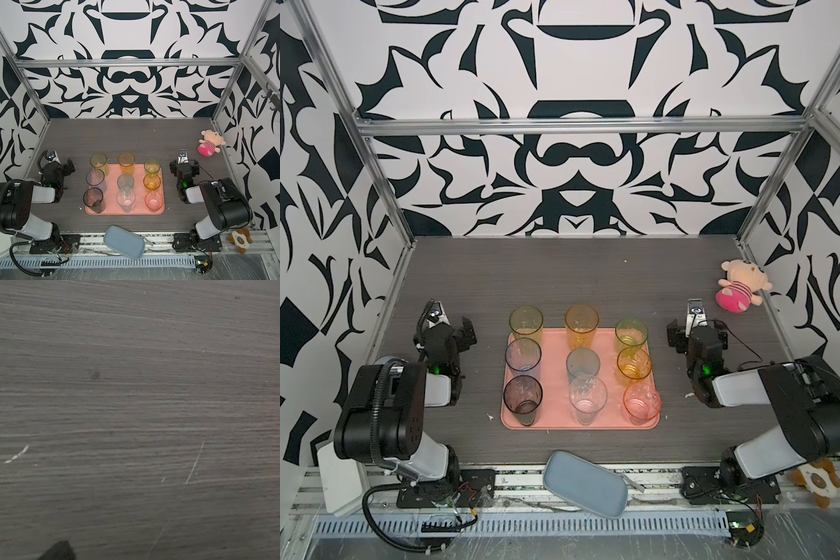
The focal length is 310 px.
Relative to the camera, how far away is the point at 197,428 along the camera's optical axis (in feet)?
0.670

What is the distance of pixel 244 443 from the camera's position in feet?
0.656

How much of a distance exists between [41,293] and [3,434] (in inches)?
4.49

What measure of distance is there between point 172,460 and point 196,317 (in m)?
0.129

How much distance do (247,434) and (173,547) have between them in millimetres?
80

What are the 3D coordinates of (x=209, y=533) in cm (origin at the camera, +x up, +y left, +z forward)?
(-5.6, -3.8, 17.2)

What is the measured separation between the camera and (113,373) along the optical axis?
8.76 inches

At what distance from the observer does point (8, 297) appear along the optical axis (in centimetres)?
25.1

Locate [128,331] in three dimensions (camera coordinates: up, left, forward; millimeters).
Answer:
(64, 8, 245)

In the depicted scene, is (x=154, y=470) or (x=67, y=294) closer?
(x=154, y=470)

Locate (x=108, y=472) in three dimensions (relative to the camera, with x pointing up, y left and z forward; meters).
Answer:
(-0.025, 0.014, 0.187)

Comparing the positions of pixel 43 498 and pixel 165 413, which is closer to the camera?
pixel 43 498

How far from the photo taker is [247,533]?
172mm

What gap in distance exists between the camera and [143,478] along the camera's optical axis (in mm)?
186

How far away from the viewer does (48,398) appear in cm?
20.8

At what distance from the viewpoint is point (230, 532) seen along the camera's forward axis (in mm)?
173

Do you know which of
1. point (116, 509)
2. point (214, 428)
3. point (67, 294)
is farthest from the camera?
point (67, 294)

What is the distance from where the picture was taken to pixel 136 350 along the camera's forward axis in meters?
0.235

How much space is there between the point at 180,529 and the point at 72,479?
6.1cm

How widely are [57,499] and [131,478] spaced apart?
3.6cm

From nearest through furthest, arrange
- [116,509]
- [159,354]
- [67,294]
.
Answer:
[116,509] → [159,354] → [67,294]

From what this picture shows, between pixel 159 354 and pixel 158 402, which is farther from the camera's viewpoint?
pixel 159 354

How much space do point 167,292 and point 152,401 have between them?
0.376 ft
